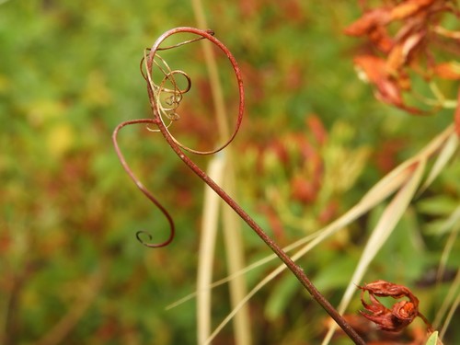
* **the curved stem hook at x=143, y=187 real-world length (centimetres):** 3
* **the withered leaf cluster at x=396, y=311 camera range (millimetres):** 237
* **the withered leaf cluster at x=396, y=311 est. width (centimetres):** 1
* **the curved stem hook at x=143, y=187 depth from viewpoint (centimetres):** 25
